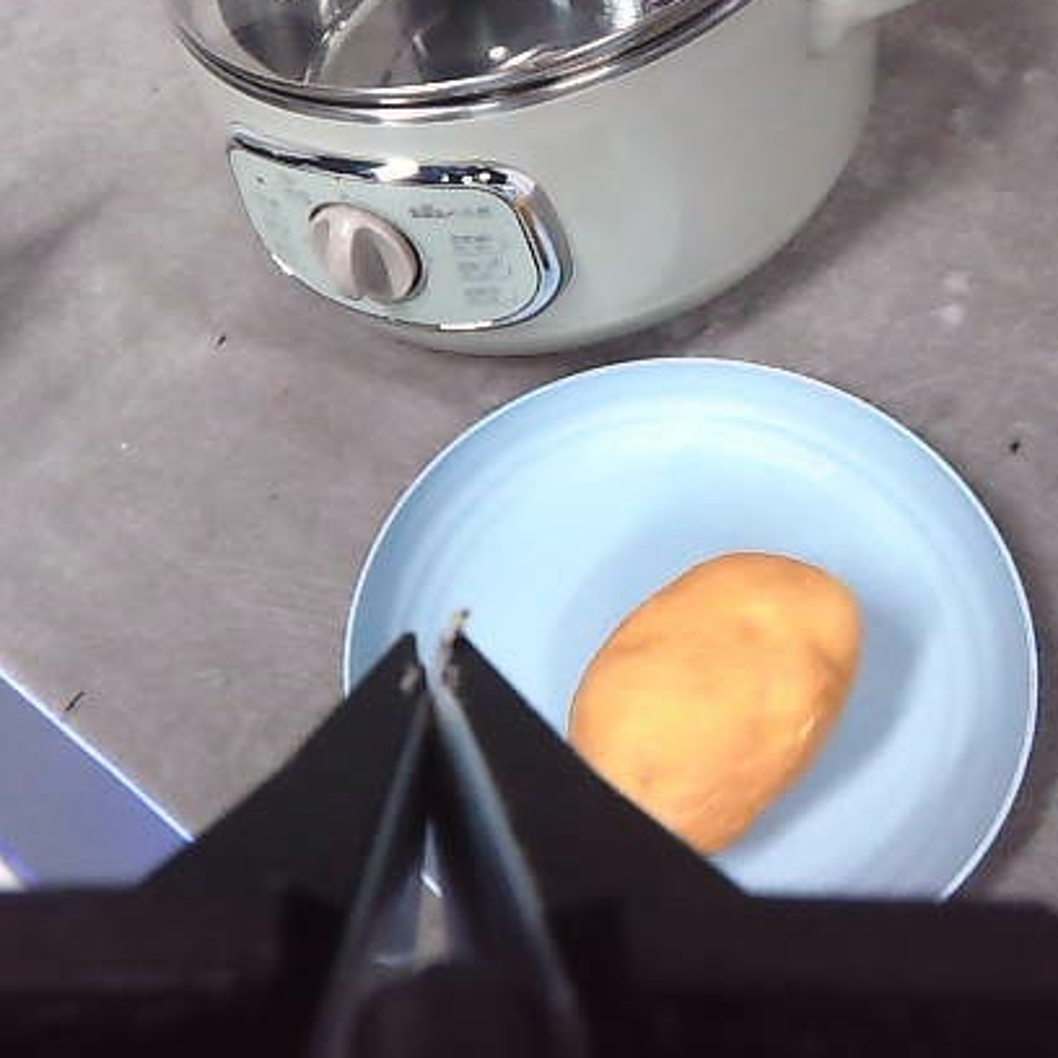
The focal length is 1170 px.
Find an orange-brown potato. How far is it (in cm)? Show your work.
Position in the image: (709, 701)
Endpoints: (645, 602), (808, 765)
Size in the image = sqrt((808 - 645)^2 + (765 - 602)^2) = 231 px
Real size ≈ 5.8 cm
Depth = focal length * real size / size in the image = 1170 * 5.8 / 231 = 29.4 cm
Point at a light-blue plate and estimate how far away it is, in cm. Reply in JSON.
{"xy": [628, 473], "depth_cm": 40.0}
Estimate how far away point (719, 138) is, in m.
0.35
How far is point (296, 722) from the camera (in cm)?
38.9
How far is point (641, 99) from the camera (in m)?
0.33
